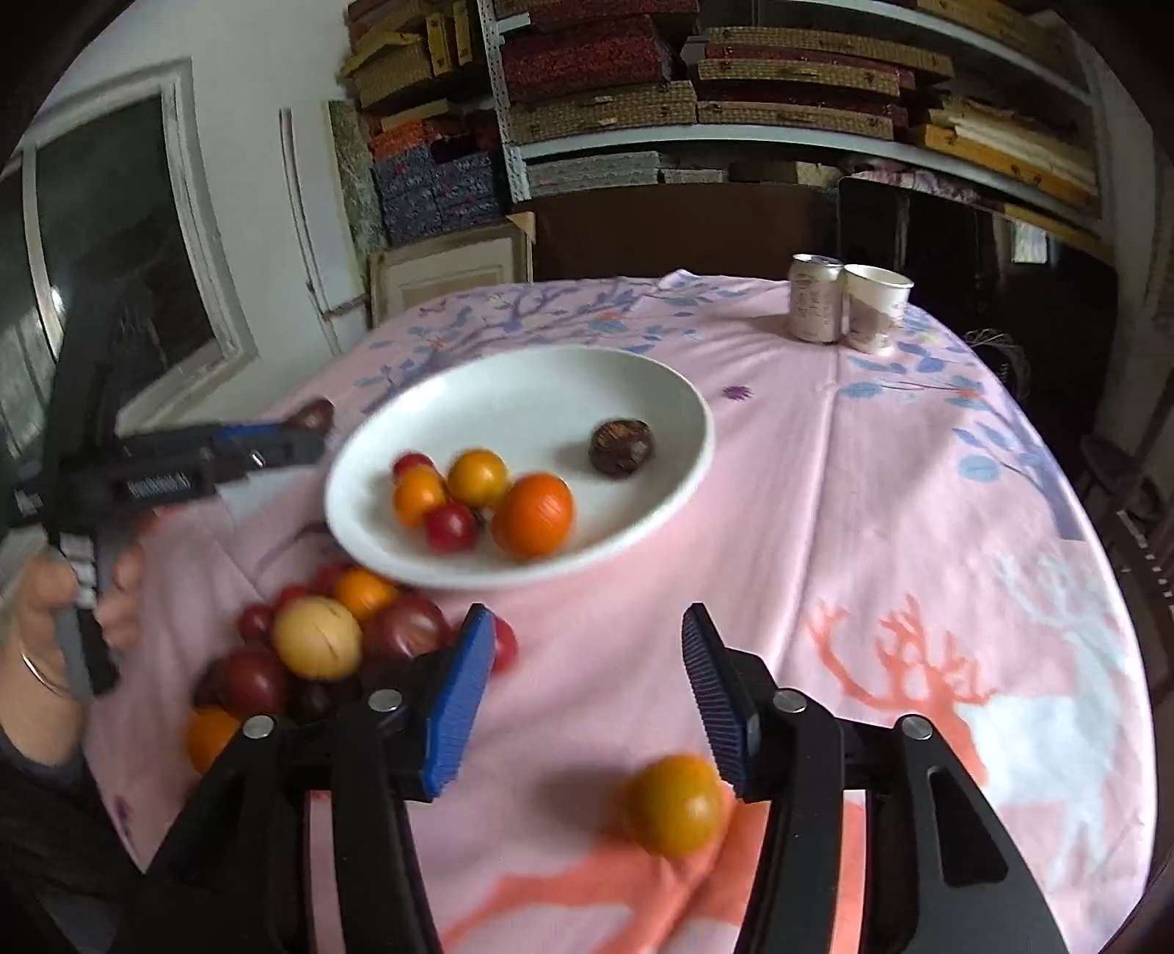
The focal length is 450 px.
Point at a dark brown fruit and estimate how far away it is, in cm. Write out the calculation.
Pixel: (621, 445)
Opposite edges: (589, 448), (654, 448)
Size in pixels = 654 - 589 = 65 px
Physical size ≈ 3.9 cm
Distance = focal length * physical size / size in pixels = 450 * 3.9 / 65 = 27.0 cm
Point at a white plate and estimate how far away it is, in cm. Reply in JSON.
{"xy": [532, 405], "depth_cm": 36.1}
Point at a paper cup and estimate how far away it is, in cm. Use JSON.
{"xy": [874, 293], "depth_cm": 34.5}
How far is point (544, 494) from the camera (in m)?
0.211
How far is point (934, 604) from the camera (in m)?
0.174
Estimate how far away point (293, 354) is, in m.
1.217
